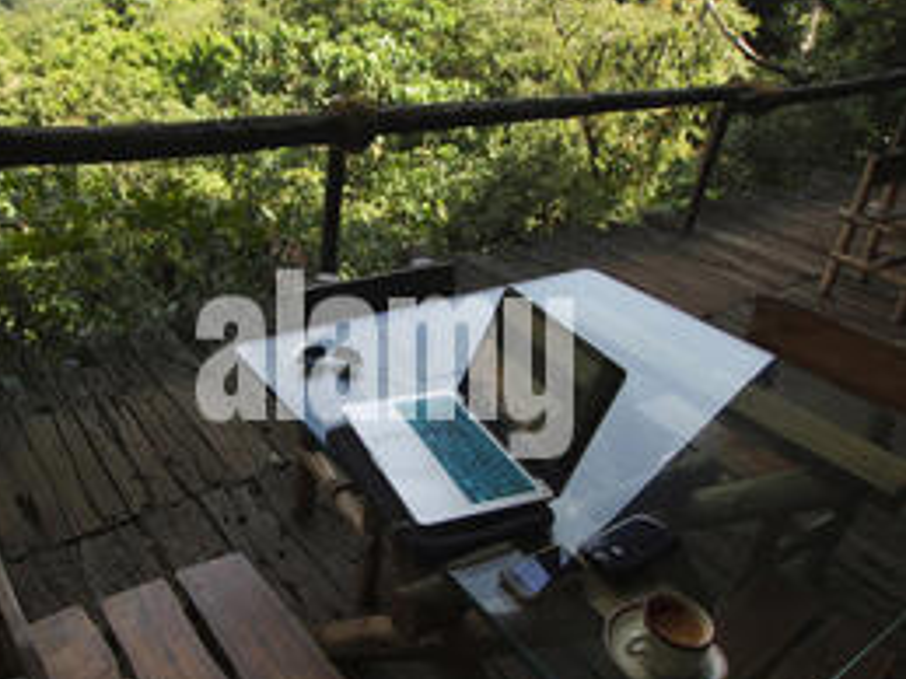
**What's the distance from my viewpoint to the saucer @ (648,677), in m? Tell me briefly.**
The camera is separated from the saucer @ (648,677) by 1.053 m.

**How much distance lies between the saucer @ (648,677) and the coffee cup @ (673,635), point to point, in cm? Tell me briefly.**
A string stretched from the saucer @ (648,677) to the coffee cup @ (673,635) would measure 5.5 cm.

